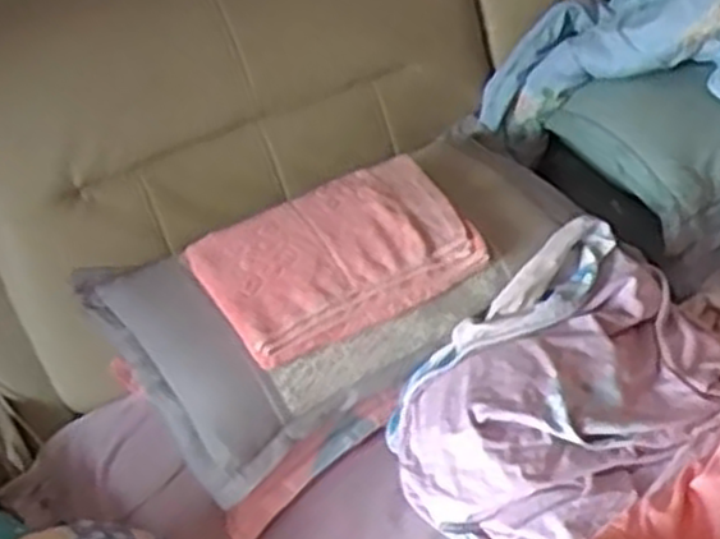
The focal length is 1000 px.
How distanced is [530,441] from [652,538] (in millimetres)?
193

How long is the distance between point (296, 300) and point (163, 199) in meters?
0.40

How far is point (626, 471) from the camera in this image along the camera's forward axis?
122.3 centimetres

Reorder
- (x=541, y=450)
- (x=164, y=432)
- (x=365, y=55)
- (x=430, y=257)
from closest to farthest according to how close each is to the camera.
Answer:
1. (x=541, y=450)
2. (x=430, y=257)
3. (x=164, y=432)
4. (x=365, y=55)

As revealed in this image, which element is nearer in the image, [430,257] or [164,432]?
[430,257]

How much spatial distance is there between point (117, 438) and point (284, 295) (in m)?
0.40

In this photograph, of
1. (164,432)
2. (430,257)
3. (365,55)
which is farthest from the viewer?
(365,55)

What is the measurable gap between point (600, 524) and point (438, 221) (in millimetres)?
460

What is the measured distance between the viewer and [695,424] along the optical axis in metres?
1.25

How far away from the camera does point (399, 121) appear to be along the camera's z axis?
5.548ft

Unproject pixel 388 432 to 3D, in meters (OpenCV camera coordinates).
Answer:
(0.039, 0.223, 1.349)

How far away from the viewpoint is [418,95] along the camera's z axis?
5.531ft

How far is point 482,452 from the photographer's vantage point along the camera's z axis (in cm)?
120.8

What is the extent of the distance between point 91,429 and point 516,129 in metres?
0.84

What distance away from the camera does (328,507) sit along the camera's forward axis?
1309mm

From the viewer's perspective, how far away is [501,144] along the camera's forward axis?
170.4cm

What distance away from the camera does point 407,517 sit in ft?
4.15

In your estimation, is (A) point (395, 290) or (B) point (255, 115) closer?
(A) point (395, 290)

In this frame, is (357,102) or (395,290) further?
(357,102)

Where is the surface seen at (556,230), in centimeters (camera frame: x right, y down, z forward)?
(27.7, -5.5, 138.6)

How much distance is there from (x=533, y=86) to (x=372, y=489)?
75.4 cm

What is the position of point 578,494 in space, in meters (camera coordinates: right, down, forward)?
(0.267, 0.276, 1.186)

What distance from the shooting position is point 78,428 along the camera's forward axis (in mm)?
1525
